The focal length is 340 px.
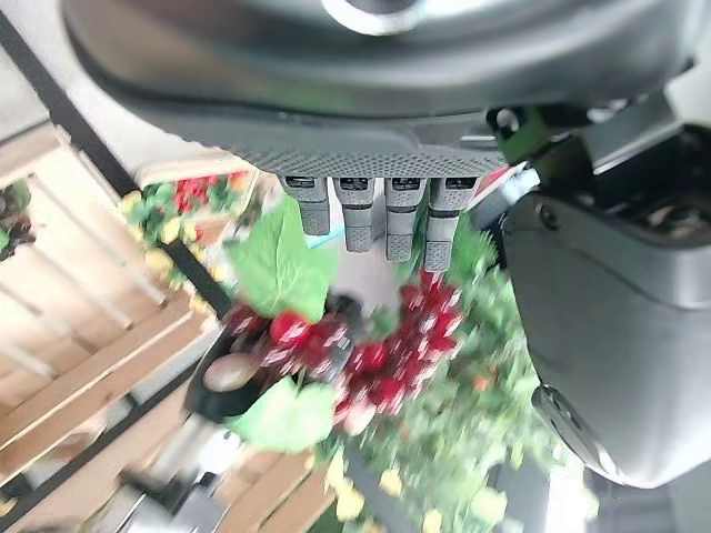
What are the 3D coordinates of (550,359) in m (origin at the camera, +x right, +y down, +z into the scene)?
(0.045, 0.021, 0.085)

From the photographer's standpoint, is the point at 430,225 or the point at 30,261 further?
the point at 30,261

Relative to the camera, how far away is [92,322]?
62.8 centimetres

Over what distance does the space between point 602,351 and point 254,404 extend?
232 mm

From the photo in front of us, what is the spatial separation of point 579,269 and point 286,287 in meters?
0.228

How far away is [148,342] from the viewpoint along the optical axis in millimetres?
659

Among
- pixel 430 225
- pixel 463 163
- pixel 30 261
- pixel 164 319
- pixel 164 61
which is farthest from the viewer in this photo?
pixel 164 319

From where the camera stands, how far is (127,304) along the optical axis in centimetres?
65.6

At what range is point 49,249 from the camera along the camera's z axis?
20.66 inches

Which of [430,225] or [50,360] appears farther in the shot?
[50,360]

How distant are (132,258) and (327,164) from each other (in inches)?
27.29

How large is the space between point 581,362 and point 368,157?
0.064m

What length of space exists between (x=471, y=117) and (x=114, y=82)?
56 mm

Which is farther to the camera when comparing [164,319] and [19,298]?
[164,319]

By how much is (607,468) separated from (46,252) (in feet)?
2.389

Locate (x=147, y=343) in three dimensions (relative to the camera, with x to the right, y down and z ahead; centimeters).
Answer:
(-44.5, 13.2, 65.9)

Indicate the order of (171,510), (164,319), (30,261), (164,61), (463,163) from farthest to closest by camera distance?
1. (164,319)
2. (30,261)
3. (171,510)
4. (463,163)
5. (164,61)

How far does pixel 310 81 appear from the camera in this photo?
47 millimetres

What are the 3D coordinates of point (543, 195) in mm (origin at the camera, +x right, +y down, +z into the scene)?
(32, -15, 63)

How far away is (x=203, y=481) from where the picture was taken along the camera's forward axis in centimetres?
25.5

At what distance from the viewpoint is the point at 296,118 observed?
5.5cm

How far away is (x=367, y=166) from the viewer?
0.079 meters

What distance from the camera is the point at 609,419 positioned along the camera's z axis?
7.4cm
